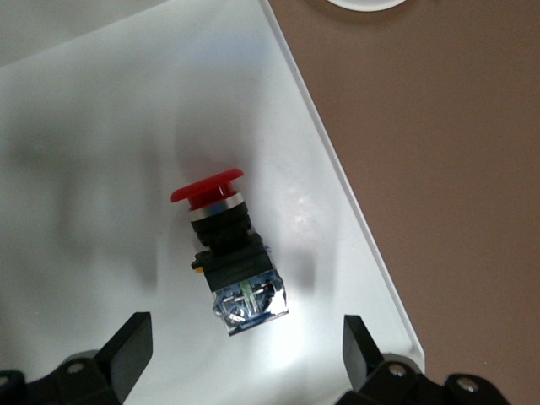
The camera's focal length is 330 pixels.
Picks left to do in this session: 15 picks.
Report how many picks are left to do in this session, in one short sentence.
There are 15 picks left to do.
how far should the hand go to the side and up or down to be in front of the red-capped button at (229,253)
left: 1.0 centimetres; up: 3.5 centimetres
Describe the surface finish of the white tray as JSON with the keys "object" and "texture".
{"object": "white tray", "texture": "smooth and glossy"}
What's the depth to the red-capped button at (229,253)?
16.1 centimetres
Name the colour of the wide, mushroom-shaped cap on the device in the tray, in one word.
Red
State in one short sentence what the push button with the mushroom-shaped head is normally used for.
It is normally used to stop a machine quickly in an emergency.
